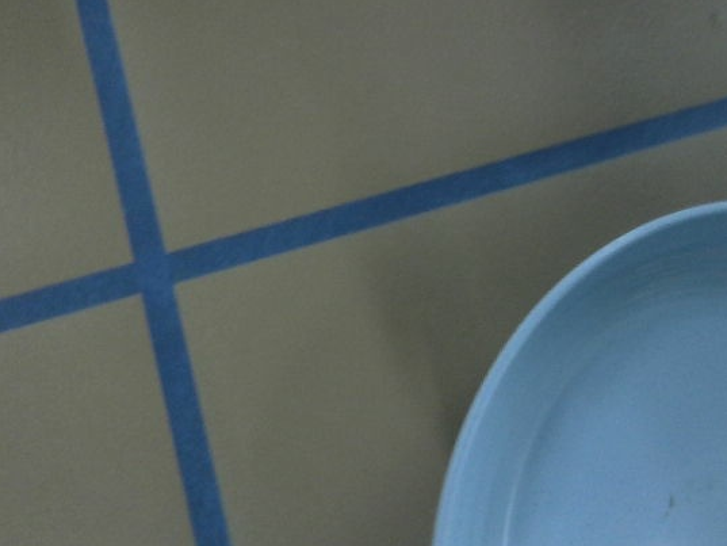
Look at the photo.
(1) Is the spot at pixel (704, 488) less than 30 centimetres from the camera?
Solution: Yep
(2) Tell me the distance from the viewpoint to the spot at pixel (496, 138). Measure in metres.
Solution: Roughly 0.231 metres.
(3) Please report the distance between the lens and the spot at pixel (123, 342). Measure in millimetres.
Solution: It's 220 millimetres away.
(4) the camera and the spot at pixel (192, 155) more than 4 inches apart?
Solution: Yep
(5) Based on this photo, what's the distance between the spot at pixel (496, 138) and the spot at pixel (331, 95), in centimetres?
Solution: ~6.3 centimetres
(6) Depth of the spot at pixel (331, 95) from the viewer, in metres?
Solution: The depth is 0.227 metres.
